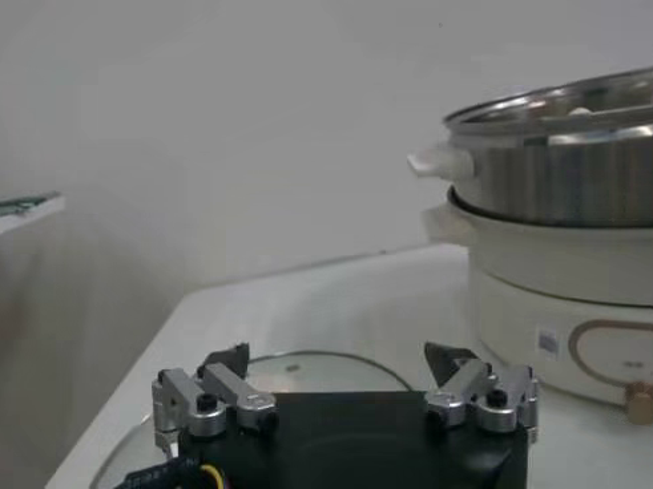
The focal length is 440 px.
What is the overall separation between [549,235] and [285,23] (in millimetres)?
495

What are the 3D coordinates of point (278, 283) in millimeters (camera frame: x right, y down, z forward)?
(-77, 62, 694)

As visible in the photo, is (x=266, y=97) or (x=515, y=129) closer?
(x=515, y=129)

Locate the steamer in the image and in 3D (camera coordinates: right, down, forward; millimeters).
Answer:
[604,266], at (184, 15, 293)

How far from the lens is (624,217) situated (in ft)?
0.90

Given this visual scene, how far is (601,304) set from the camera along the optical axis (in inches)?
12.02

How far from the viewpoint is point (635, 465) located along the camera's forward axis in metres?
0.29

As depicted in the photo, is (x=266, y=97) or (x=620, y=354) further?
(x=266, y=97)

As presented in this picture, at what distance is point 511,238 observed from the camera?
0.34 metres

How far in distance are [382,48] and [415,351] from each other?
432mm

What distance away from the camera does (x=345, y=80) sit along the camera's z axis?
64.8cm

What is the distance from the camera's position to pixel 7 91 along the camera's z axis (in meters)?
0.66

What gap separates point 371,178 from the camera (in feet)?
2.27

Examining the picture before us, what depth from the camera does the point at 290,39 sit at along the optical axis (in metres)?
0.63

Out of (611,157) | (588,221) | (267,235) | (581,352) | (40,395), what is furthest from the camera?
(40,395)

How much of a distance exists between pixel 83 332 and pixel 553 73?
89.3cm

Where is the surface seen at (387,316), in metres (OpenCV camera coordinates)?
(0.073, 0.087, 0.528)

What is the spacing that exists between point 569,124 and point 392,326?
0.974ft
